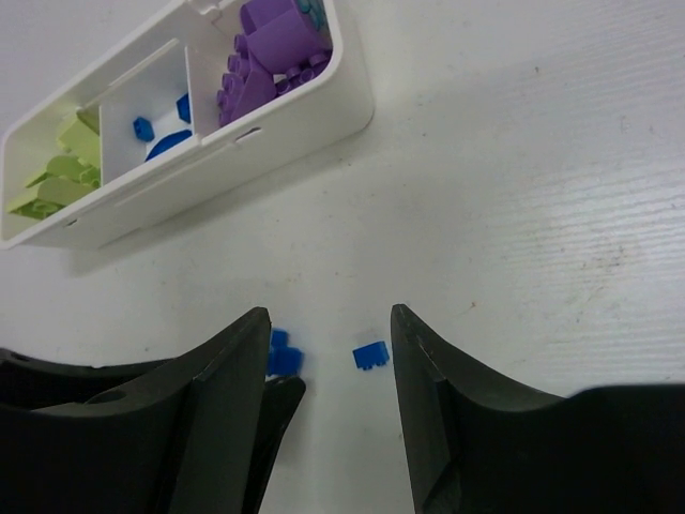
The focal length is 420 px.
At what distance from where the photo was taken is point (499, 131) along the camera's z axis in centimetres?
20.5

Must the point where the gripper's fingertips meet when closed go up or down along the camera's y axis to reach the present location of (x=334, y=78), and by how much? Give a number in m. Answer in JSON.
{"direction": "up", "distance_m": 0.099}

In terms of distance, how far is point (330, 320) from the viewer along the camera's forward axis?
233 mm

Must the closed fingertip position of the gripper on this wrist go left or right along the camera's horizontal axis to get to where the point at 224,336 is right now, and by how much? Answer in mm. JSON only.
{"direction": "left", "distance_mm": 27}

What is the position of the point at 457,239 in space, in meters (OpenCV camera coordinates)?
(0.055, -0.010, 0.207)

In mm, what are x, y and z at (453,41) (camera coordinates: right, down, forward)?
(58, -116, 223)

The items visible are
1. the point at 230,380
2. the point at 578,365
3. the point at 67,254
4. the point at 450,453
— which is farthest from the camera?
the point at 67,254

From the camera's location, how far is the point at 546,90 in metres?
0.197

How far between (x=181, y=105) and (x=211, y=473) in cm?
27.6

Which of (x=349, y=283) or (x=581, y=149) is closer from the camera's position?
(x=581, y=149)

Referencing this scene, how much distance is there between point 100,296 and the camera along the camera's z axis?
1.086 feet

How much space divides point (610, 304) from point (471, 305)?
0.057 meters

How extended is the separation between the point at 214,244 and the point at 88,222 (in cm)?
8.4

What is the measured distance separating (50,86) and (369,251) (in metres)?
0.398

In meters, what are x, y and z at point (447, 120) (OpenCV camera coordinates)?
(0.053, -0.072, 0.218)

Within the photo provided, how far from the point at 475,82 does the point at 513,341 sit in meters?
0.129

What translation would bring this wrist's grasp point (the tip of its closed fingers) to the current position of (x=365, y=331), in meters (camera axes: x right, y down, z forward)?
(0.016, 0.018, 0.073)

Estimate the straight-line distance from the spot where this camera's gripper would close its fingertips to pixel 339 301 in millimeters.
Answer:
83

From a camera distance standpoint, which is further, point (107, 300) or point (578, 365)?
point (107, 300)

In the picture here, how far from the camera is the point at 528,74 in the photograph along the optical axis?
7.97 inches

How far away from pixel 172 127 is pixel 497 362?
0.272m

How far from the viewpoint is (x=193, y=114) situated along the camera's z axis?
0.815ft

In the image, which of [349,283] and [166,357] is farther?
[166,357]

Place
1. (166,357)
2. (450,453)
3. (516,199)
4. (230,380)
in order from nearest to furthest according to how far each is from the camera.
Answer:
(450,453) < (230,380) < (516,199) < (166,357)

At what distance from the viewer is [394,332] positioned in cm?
13.7

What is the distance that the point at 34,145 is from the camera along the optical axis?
322 mm

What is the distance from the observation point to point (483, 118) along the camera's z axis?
0.210m
